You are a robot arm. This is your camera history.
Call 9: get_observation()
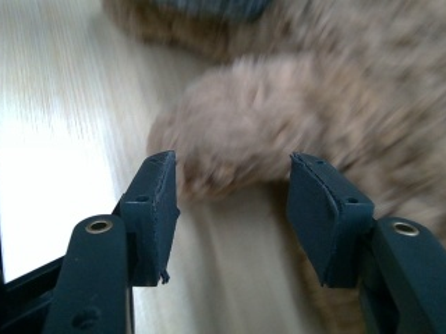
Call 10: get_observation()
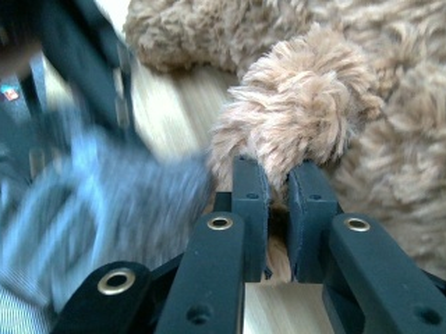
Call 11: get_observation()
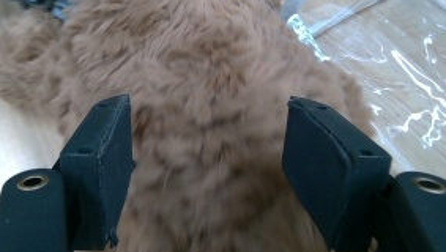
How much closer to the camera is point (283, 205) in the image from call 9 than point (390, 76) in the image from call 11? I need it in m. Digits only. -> 0.109
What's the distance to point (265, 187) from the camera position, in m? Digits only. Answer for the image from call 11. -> 0.129
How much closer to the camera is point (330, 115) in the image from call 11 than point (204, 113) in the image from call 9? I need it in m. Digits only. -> 0.039
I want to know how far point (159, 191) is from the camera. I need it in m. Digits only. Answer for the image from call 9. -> 0.080
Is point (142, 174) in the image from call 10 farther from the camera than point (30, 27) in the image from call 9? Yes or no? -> No
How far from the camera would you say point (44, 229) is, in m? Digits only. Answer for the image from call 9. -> 0.147
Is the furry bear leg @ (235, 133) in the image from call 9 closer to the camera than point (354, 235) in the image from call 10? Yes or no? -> No
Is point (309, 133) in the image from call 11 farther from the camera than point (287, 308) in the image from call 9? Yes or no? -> No
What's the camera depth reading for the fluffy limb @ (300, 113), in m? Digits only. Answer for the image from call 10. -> 0.101
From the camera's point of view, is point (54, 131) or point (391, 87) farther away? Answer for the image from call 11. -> point (391, 87)
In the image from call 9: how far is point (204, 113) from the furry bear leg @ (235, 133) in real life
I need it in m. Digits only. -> 0.017
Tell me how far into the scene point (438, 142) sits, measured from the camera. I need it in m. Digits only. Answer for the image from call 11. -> 0.266
